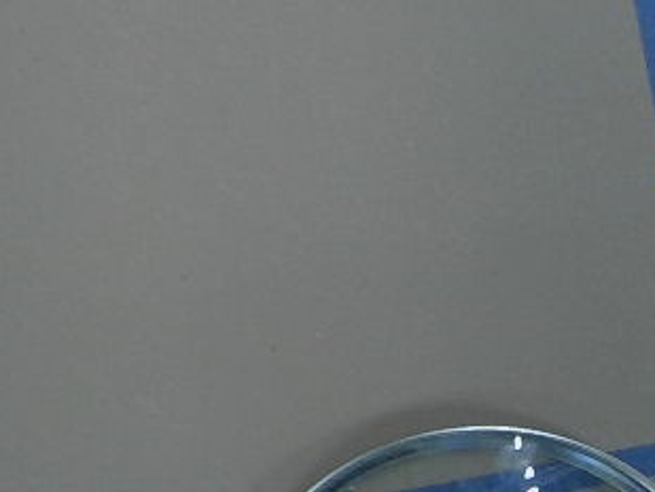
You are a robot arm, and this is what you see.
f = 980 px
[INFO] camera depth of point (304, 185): 315 millimeters
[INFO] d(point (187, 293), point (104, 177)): 45 millimeters
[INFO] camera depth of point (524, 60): 322 millimeters
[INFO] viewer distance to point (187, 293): 311 millimeters
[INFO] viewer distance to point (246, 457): 313 millimeters
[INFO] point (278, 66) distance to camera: 314 millimeters
